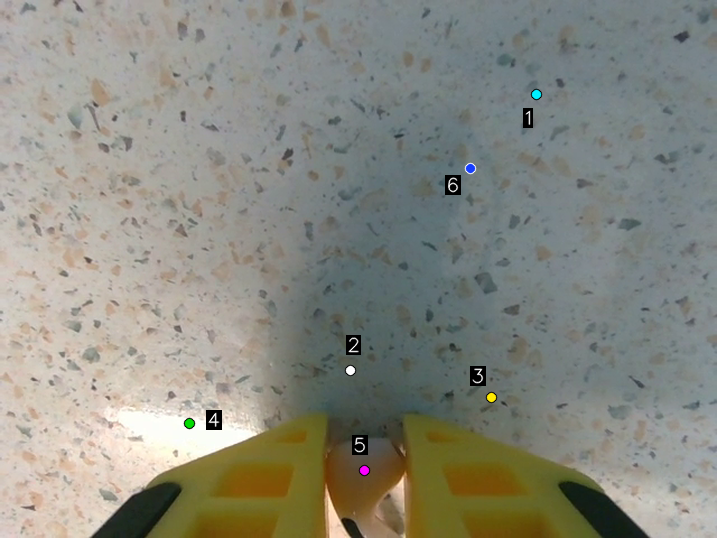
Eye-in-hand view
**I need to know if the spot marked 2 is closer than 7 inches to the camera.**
yep

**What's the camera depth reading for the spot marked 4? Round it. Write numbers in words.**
four inches

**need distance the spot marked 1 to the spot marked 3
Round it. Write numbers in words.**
two inches

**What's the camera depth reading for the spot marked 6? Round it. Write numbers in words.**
three inches

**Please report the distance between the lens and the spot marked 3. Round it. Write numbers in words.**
four inches

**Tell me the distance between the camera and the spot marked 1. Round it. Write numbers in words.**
three inches

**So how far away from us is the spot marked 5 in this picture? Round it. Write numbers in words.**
four inches

